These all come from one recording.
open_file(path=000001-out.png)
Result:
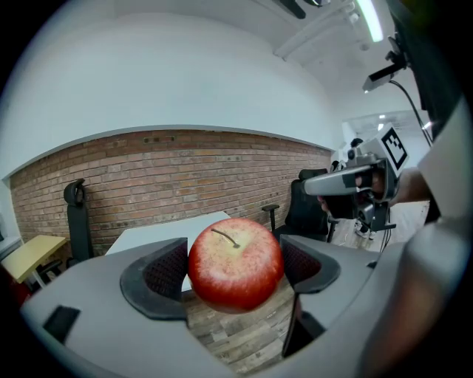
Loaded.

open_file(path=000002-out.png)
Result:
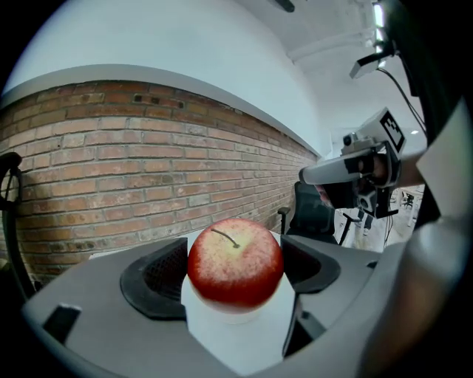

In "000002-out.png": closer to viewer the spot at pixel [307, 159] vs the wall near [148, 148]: The wall near [148, 148].
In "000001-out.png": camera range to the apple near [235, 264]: 6.8 centimeters.
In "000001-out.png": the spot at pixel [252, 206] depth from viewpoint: 108.0 centimeters.
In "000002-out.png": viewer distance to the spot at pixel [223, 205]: 62.5 centimeters.
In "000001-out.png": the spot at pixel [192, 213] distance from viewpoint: 82.3 centimeters.
